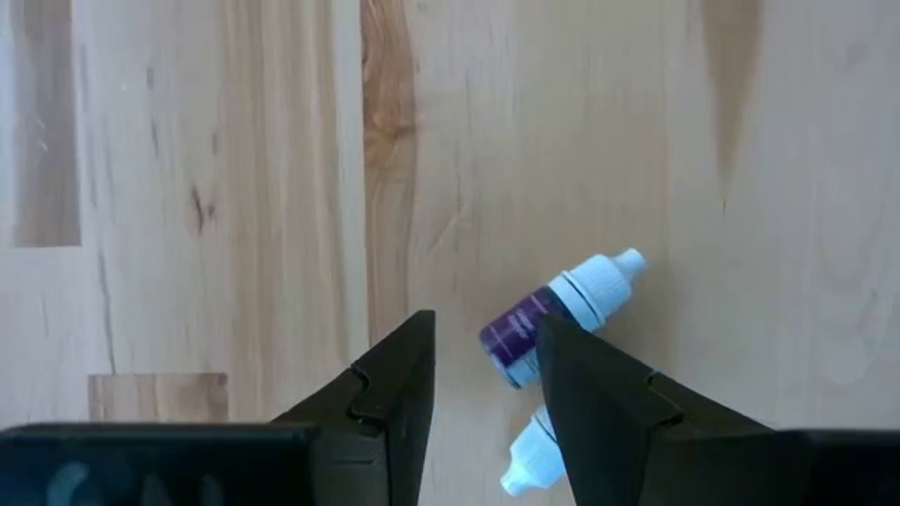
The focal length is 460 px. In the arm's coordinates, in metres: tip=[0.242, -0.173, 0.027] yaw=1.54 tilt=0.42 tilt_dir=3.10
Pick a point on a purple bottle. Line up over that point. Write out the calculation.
Purple bottle: at (585, 294)
Going straight down, the gripper lands at: (492, 333)
Error right in the image ≈ 0.024 m
Error up in the image ≈ 0.011 m
Image right, in the arm's axes = (cos(yaw), sin(yaw)) = (cos(1.54), sin(1.54)) = (0.031, 1.000)
Image up, in the arm's axes = (-sin(yaw), cos(yaw)) = (-1.000, 0.031)
Move = error right * image right + error up * image up = 0.024 * (0.031, 1.000) + 0.011 * (-1.000, 0.031) = (-0.010, 0.024) m
Goal = tip + move = (0.242, -0.173) + (-0.010, 0.024) = (0.232, -0.149) m
Length of the move = sqrt((-0.010)^2 + 0.024^2) = 0.026 m
Lined up already (within 0.02 m)? 0.026 >= 0.02, so no
